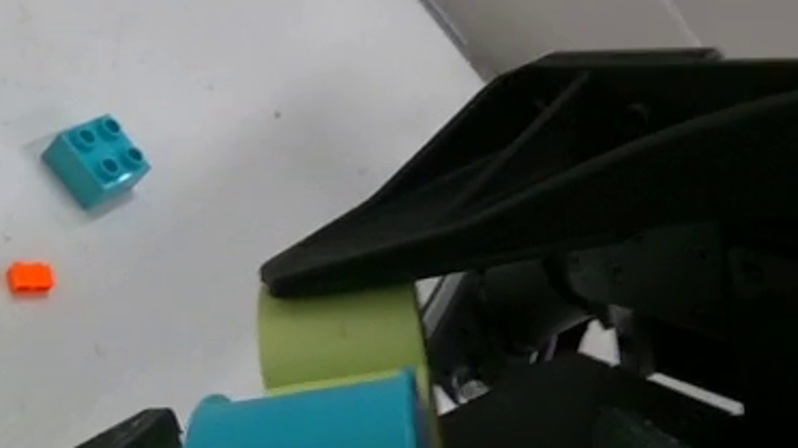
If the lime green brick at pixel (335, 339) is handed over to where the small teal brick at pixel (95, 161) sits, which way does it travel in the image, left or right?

left

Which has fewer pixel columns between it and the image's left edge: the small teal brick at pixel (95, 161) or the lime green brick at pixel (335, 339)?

the small teal brick

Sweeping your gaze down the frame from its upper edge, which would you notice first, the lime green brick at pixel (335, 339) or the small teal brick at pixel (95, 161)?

the small teal brick

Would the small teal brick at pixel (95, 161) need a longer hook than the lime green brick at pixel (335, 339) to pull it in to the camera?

yes

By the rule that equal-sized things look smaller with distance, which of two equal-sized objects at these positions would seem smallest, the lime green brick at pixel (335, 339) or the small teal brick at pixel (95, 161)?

the small teal brick

